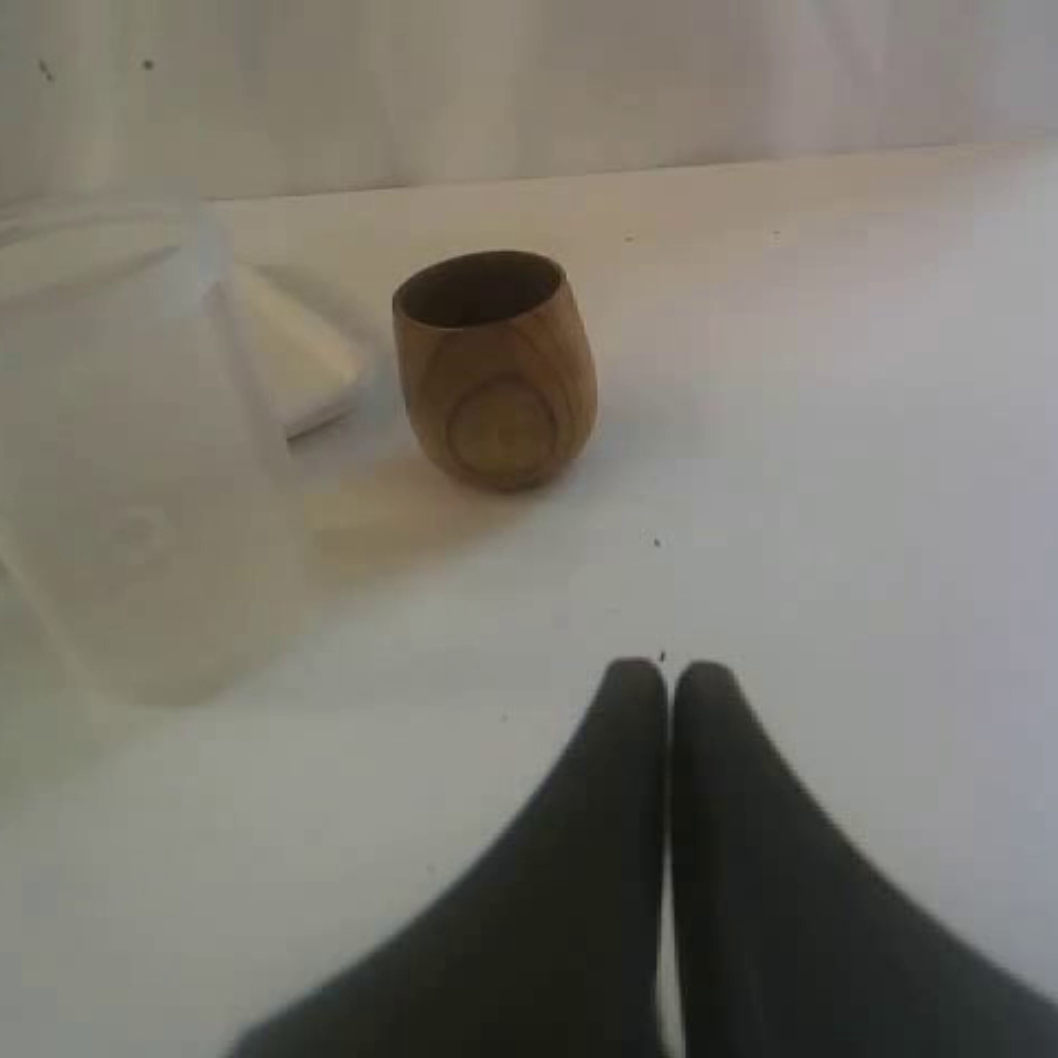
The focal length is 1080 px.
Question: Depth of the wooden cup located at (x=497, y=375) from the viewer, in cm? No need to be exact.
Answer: Somewhere near 42 cm.

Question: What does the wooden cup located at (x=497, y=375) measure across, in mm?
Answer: About 79 mm.

